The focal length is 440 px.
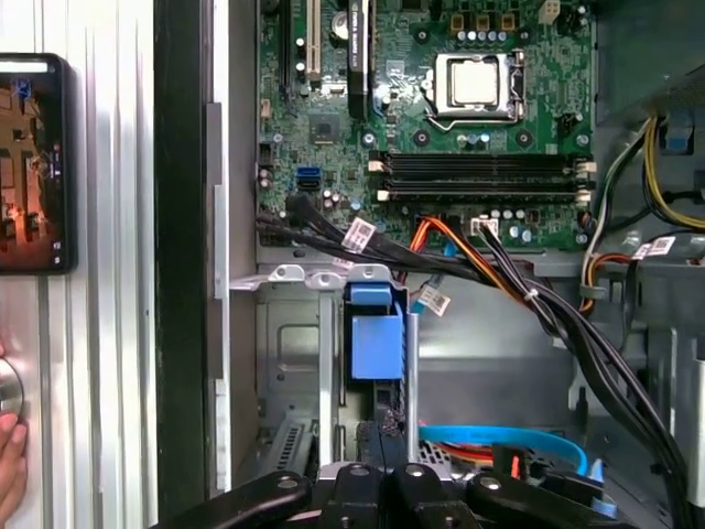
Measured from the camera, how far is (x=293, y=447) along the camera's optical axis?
0.930 ft

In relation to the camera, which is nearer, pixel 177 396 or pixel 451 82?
pixel 177 396

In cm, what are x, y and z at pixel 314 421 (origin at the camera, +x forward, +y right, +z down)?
(33.0, -2.9, 11.5)

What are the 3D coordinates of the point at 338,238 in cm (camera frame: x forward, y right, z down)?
(25.7, -0.8, -1.8)

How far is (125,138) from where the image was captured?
13.28 inches

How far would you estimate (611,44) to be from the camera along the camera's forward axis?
308 mm

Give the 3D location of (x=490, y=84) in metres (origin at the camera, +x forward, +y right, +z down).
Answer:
(0.313, 0.100, -0.134)

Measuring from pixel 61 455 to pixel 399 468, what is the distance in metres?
0.351

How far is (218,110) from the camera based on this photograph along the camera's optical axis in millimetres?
169

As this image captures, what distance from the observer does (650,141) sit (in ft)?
0.978

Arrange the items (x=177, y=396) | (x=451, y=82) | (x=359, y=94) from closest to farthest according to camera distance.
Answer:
(x=177, y=396), (x=359, y=94), (x=451, y=82)

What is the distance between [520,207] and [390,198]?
0.320 feet

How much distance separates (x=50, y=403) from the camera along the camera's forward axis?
345 millimetres

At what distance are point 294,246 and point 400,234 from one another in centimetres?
7.8

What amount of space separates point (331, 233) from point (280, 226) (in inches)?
1.57

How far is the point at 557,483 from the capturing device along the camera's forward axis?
0.133 m

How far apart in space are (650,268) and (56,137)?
414mm

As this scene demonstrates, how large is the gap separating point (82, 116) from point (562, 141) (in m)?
0.365

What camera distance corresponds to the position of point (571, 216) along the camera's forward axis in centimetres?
32.0

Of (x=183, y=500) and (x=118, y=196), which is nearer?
(x=183, y=500)

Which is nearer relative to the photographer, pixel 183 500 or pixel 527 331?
pixel 183 500

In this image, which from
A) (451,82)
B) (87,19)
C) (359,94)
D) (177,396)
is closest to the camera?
(177,396)

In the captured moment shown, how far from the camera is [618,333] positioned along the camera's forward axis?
266 mm
